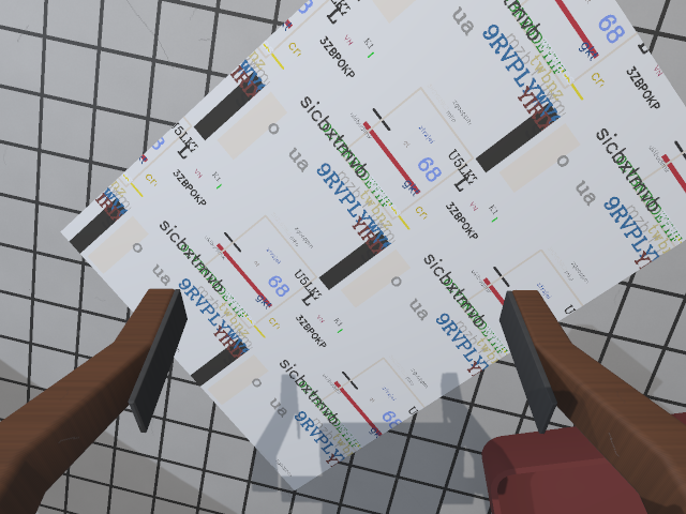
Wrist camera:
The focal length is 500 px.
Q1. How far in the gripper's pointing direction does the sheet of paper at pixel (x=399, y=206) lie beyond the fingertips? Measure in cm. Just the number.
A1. 13.9

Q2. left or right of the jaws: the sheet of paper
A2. right

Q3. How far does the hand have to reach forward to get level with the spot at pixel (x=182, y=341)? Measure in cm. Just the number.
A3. 11.9

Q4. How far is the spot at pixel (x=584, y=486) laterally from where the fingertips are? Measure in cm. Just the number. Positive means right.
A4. +13.9

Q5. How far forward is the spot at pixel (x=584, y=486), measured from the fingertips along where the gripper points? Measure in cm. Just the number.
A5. 6.4

